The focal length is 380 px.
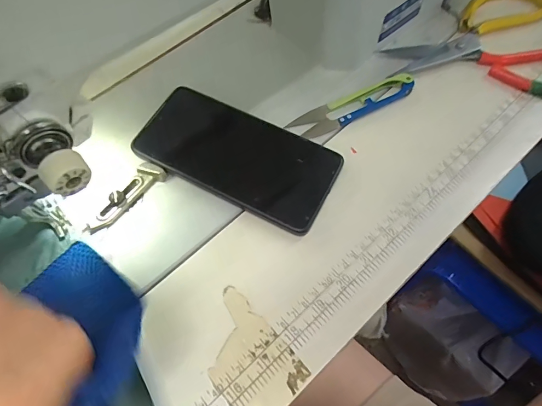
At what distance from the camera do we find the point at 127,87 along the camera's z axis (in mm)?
361

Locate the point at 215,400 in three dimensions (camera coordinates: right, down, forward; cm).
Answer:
(-3.6, 12.7, 24.5)

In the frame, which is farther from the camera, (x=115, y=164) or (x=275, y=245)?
(x=115, y=164)

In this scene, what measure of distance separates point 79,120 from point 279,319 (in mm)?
183

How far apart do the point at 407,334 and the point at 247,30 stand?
0.635 meters

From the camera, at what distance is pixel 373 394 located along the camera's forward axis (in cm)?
40.1

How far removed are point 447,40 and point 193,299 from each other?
1.061ft

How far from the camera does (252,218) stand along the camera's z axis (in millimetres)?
298

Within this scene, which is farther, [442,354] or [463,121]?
[442,354]

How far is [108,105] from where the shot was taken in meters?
0.351

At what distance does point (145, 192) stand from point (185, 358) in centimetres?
13.3

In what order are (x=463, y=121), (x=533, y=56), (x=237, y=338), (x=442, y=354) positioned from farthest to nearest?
(x=442, y=354) > (x=463, y=121) > (x=533, y=56) > (x=237, y=338)

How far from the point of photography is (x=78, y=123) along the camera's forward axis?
0.231m

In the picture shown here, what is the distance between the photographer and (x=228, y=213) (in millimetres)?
296

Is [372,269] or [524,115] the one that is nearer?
[372,269]

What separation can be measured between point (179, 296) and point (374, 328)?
30.5 centimetres

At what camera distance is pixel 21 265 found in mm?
272

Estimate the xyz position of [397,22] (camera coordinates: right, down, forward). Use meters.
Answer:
(0.113, -0.162, 0.341)

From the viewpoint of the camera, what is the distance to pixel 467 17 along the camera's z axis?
1.170 ft

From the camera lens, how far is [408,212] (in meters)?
0.294

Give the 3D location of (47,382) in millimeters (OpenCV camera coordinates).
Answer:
(-88, 70, 149)

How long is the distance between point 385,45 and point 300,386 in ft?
1.014

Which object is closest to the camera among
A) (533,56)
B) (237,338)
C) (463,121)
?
(237,338)
